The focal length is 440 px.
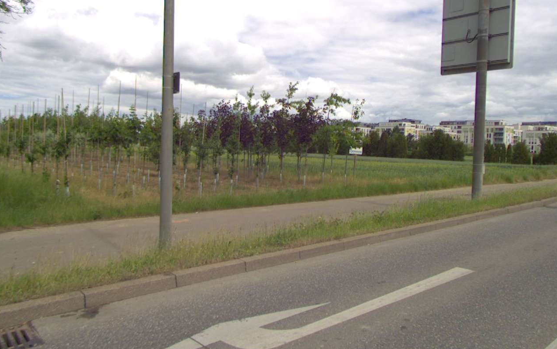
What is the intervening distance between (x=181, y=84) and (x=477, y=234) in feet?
19.8

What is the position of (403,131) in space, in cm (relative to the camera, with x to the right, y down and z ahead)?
(2250, -743, 8072)

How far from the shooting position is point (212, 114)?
30.9 m

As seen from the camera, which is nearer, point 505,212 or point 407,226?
point 407,226

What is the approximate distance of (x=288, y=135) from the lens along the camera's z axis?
26.0 metres

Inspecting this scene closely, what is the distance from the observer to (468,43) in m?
14.6

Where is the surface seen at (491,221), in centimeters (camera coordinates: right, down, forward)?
(467, 98, 1007)

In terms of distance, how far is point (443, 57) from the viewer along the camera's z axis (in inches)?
596

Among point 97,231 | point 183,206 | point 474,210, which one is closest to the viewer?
point 97,231

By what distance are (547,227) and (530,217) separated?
126 centimetres

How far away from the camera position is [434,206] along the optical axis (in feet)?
35.0

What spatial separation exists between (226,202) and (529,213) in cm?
865

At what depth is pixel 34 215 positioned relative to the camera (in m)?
10.7

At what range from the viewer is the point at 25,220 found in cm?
1022

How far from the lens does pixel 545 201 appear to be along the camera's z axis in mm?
13801

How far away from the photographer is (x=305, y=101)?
24.2 m

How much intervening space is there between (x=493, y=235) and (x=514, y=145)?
76.2 meters

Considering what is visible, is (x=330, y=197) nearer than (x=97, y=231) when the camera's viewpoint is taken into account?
No

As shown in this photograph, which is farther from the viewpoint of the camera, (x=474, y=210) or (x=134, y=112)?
(x=134, y=112)

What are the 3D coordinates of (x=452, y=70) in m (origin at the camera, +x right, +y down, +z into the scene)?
(5.89, -3.42, 15.21)

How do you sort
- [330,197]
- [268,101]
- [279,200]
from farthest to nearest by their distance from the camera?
[268,101] > [330,197] > [279,200]

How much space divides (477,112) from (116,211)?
11335mm

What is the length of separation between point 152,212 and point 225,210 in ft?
7.87
